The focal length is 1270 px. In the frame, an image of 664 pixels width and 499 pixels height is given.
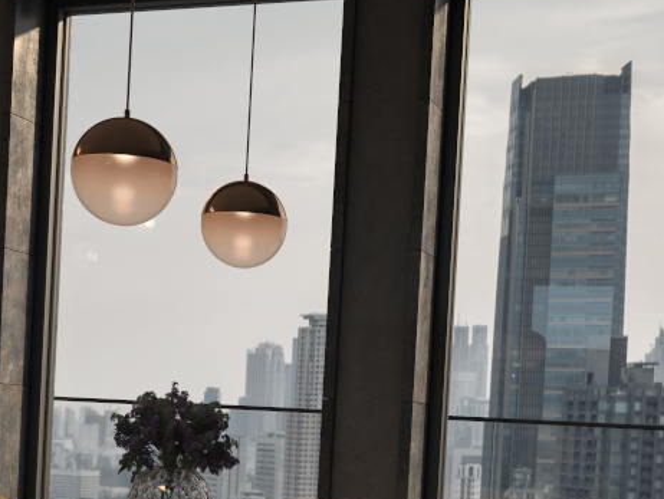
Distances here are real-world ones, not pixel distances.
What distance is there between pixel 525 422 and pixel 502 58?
58.9 inches

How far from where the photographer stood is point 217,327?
18.5 ft

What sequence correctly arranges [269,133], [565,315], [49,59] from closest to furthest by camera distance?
1. [565,315]
2. [269,133]
3. [49,59]

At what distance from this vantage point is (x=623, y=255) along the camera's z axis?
5133mm

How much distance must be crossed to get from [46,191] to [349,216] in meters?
1.58

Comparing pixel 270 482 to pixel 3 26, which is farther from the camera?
pixel 3 26

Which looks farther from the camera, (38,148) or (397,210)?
(38,148)

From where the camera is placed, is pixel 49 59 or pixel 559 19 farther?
pixel 49 59

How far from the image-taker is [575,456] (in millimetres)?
5062

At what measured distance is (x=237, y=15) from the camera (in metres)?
5.84

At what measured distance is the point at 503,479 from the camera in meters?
5.14

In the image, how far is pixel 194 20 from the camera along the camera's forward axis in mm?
5901

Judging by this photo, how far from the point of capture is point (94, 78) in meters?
6.03

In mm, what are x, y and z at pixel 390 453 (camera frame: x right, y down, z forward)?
(234, 812, 5035)

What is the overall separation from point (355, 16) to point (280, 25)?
52 cm

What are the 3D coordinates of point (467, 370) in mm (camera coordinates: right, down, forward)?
(563, 498, 5259)

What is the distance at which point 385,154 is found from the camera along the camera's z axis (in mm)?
5228

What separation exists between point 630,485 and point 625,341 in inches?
22.5

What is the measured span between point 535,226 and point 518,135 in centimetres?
38

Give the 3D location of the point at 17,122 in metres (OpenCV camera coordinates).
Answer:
(-1.41, -0.55, 5.84)

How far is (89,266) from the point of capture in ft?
19.4

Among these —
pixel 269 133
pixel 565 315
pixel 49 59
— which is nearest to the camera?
pixel 565 315

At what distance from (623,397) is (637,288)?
436 millimetres
